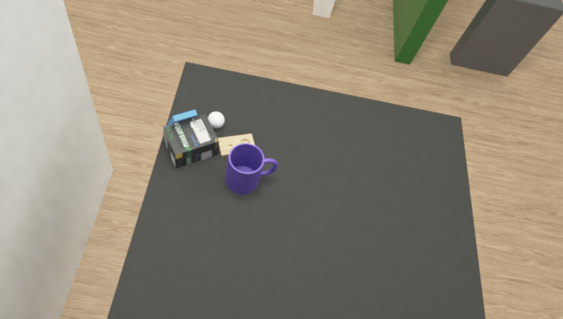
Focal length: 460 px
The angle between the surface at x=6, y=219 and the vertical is 0 degrees.
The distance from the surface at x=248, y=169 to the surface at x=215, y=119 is 14.1 cm.
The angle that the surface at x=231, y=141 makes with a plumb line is 89 degrees.
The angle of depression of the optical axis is 58 degrees.
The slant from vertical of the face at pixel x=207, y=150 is 0 degrees.
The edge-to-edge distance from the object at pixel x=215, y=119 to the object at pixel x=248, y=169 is 10.5 cm.
